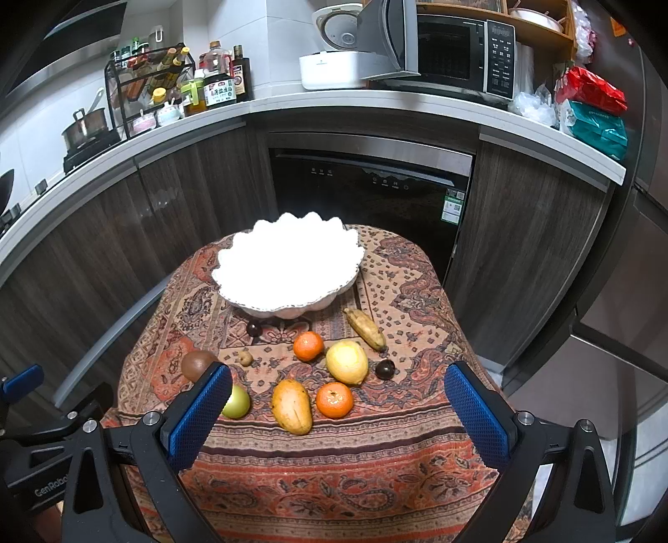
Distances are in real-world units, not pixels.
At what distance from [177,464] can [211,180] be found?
0.75 m

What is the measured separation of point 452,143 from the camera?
442 mm

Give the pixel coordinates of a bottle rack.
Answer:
(150,84)

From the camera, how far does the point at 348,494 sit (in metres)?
0.23

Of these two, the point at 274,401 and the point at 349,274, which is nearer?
the point at 274,401

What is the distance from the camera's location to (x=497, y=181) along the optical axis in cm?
43.6

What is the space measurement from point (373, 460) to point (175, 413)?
27.6 cm

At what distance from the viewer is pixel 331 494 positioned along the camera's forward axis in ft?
0.76

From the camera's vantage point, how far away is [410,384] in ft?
1.11

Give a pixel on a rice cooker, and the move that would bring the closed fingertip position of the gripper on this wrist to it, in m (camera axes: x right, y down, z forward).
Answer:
(338,67), offset (0.003, -0.770, 0.494)

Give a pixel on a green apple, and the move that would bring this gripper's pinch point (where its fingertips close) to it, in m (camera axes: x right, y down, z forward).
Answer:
[237,402], offset (-0.131, 0.113, 0.165)

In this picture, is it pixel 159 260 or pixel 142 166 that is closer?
pixel 142 166

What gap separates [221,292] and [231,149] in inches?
19.46

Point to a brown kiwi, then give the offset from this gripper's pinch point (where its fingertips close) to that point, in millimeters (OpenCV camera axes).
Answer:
[196,364], offset (-204, 75, 191)

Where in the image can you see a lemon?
(347,361)

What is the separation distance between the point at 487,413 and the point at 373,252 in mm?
508

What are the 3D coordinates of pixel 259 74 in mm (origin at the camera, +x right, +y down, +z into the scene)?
(-288, -786, 673)

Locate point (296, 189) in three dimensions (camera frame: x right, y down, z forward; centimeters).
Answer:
(-13.0, -31.1, 76.4)

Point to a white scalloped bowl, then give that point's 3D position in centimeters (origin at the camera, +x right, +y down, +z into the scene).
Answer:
(287,263), at (-10.6, -5.1, 54.1)

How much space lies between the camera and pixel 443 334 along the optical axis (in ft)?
1.29

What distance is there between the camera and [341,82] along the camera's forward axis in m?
0.67

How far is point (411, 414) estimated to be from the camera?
303 mm

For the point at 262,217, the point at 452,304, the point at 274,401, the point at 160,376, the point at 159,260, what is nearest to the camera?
the point at 274,401
